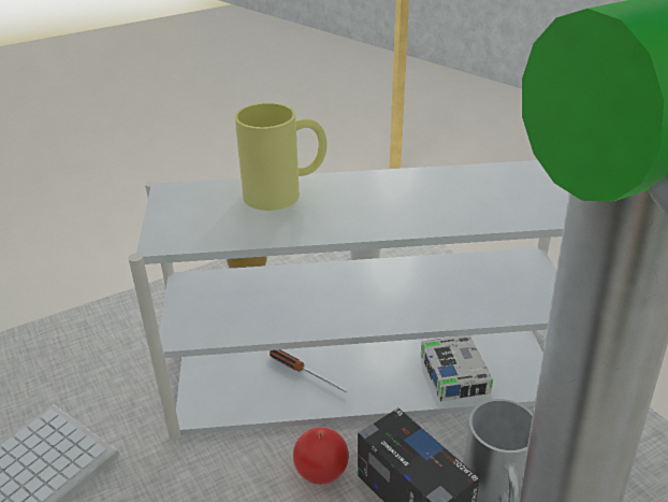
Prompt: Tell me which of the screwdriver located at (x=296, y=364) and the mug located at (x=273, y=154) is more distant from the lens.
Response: the screwdriver

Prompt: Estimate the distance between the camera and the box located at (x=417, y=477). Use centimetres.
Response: 74.4 cm

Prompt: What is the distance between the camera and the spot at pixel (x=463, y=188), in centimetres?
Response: 83.8 cm

